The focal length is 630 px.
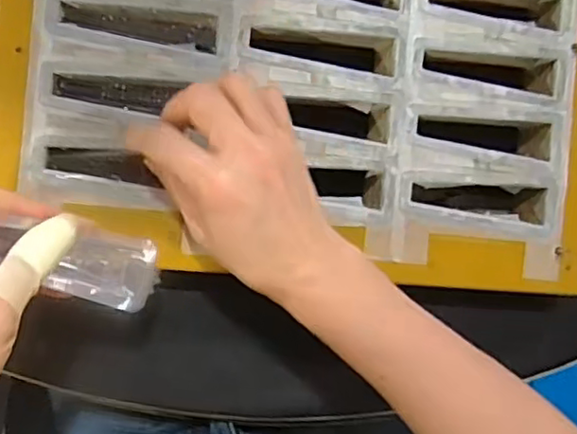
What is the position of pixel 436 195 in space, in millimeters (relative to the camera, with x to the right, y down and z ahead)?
(102, -15, 459)

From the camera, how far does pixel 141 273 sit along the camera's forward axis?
32.2 cm

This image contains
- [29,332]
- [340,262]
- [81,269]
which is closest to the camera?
[81,269]

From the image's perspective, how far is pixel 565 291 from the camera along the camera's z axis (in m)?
0.444

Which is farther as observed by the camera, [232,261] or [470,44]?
[470,44]

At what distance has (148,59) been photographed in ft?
1.187

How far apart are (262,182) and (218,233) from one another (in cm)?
3.5

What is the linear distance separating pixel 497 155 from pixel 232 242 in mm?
200

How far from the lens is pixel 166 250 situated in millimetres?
369

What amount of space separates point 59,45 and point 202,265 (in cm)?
15.3

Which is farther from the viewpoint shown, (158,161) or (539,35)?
(539,35)

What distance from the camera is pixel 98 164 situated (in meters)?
0.360

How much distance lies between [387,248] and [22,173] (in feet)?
0.739

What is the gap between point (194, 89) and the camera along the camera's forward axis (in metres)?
0.322

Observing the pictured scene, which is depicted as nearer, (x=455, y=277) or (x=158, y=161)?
(x=158, y=161)

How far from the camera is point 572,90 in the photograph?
44.4 centimetres

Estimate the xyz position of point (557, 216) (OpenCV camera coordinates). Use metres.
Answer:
(0.175, -0.001, 0.441)

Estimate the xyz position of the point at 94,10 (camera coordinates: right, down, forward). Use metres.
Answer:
(-0.115, -0.122, 0.360)

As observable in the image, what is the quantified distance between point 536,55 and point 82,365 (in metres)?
0.360

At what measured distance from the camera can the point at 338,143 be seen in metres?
0.397

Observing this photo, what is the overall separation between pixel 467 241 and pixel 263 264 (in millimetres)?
158

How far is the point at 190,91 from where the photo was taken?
0.322 meters

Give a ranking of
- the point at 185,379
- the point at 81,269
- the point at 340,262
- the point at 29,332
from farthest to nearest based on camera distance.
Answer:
the point at 185,379, the point at 29,332, the point at 340,262, the point at 81,269
